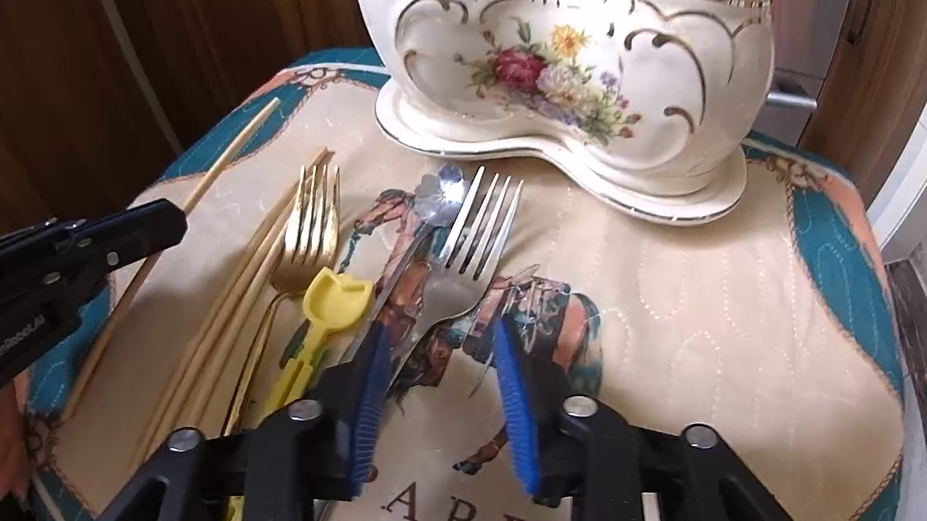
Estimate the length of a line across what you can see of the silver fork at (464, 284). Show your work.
Physical size ≈ 2.3 cm
Edges: (430, 270), (484, 292)
Size in the image = √((484 − 430)² + (292 − 270)²) = 58 px
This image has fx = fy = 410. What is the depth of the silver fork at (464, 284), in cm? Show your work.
Distance = focal length × physical size / size in the image = 410 × 2.3 / 58 = 16.3 cm
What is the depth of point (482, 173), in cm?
17.5
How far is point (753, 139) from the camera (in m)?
0.19
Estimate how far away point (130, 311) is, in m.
0.16
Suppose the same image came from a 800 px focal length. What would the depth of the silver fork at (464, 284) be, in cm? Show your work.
Distance = focal length × physical size / size in the image = 800 × 2.3 / 58 = 31.7 cm
